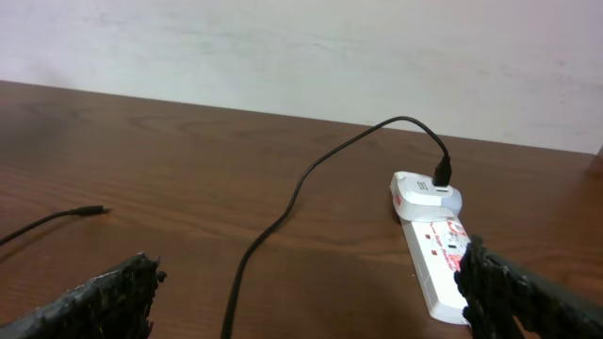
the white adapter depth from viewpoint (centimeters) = 33
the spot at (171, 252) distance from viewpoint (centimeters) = 30
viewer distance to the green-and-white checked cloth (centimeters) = No green-and-white checked cloth in this image
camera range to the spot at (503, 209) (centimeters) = 40
